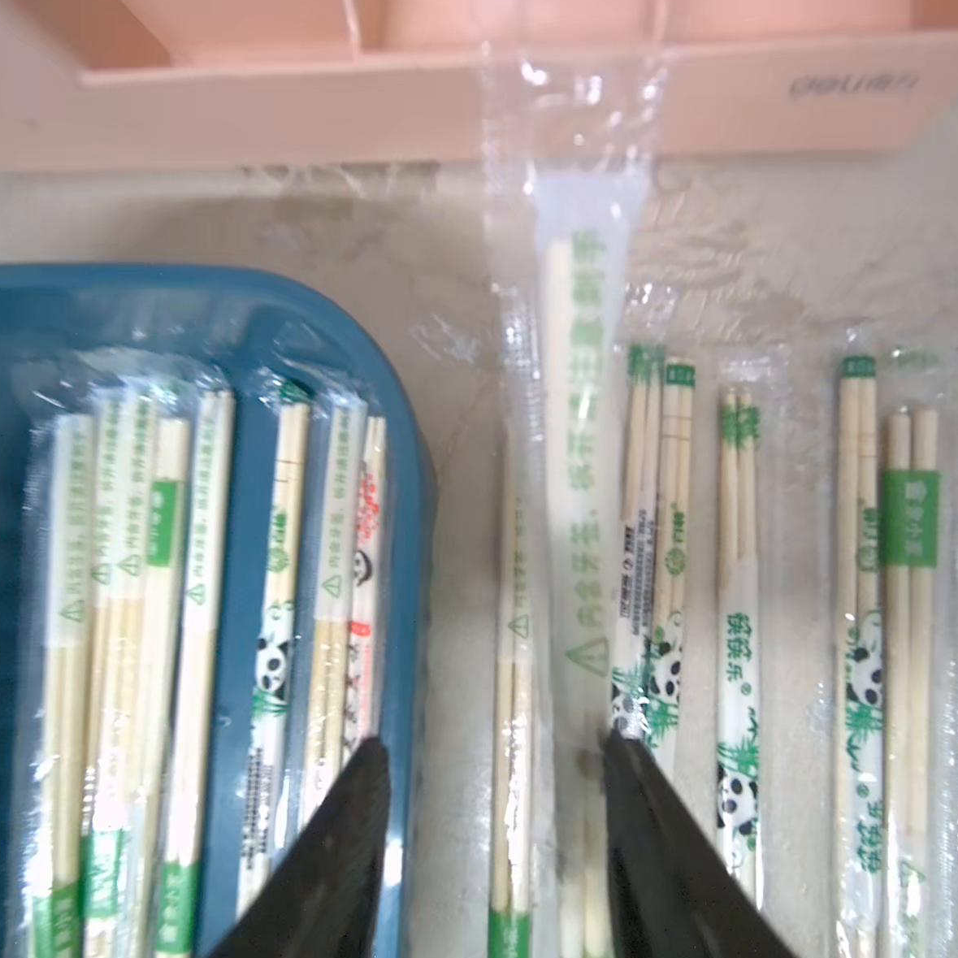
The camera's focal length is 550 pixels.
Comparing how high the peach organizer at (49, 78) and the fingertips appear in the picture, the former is higher.
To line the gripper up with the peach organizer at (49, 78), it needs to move 13 cm to the left.
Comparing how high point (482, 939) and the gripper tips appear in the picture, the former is lower.
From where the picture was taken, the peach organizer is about 16 cm away.
